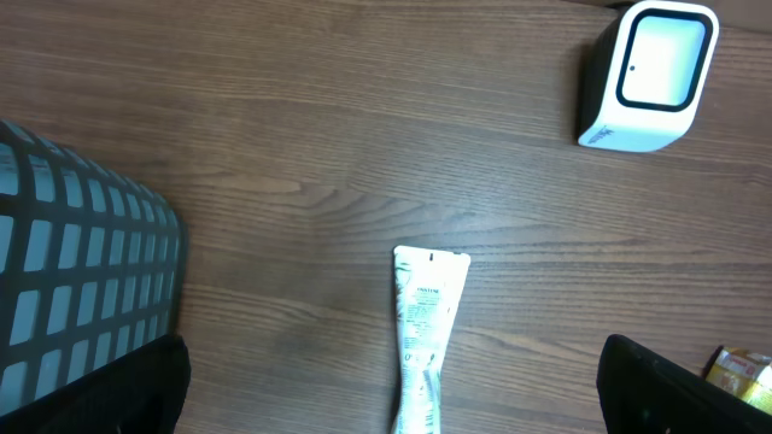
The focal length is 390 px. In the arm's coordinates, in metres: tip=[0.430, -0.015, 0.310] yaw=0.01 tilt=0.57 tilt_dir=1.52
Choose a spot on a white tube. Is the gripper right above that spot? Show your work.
White tube: pixel (430, 270)
Spot straight below the gripper: (375, 284)
Offset right in the picture ≈ 0.054 m
Offset up in the picture ≈ 0.015 m
Picture right, in the arm's axes = (cos(yaw), sin(yaw)) = (cos(0.01), sin(0.01)) = (1.000, 0.010)
Picture up, in the arm's axes = (-sin(yaw), cos(yaw)) = (-0.010, 1.000)
Move = offset right × picture right + offset up × picture up = 0.054 × (1.000, 0.010) + 0.015 × (-0.010, 1.000) = (0.054, 0.016) m
New position = tip + move = (0.430, -0.015) + (0.054, 0.016) = (0.484, 0.001) m
Distance to move = √(0.054² + 0.016²) = 0.056 m
Lined up (within 0.02 m)? 0.056 ≥ 0.02, so no
